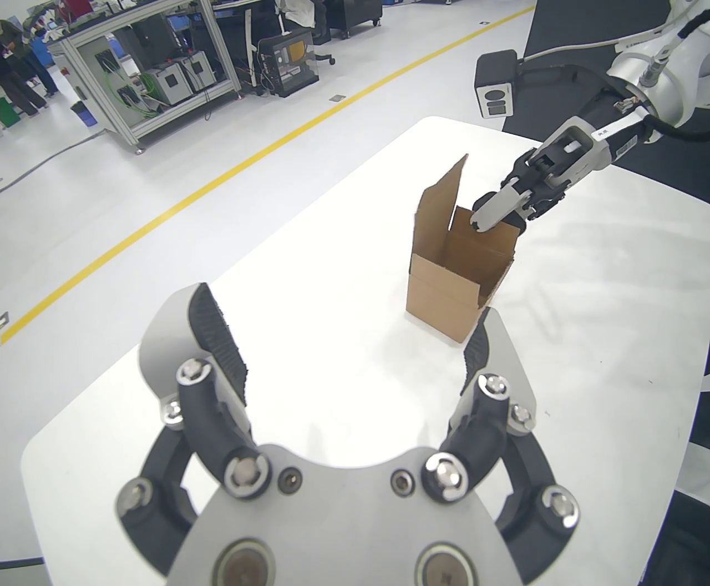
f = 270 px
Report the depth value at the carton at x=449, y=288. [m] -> 0.26 metres.
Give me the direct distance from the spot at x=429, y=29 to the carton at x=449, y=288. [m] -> 4.76 metres.
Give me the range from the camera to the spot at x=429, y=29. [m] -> 3.28 metres.
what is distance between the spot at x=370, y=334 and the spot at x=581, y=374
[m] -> 0.24 metres.
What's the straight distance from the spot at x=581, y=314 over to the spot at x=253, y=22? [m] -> 3.46 metres.
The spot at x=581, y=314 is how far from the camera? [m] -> 0.31 metres.
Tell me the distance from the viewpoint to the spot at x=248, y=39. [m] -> 2.29 metres.
